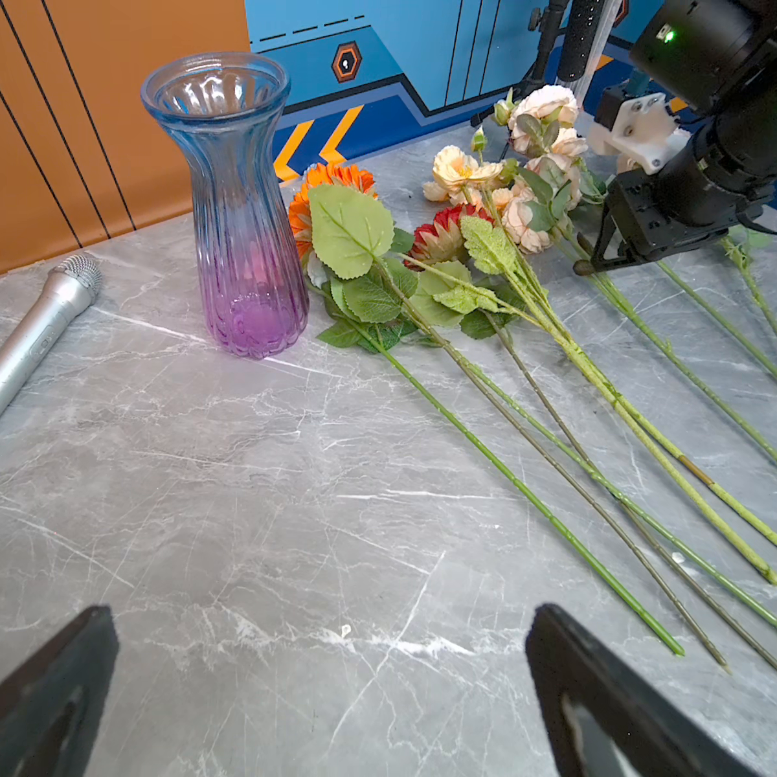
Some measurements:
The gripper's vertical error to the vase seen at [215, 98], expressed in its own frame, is 12 cm up.
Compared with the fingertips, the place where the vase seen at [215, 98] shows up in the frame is higher.
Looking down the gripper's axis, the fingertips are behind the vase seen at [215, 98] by 31 cm.
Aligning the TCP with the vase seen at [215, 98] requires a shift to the left.
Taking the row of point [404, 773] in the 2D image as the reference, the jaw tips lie above it.
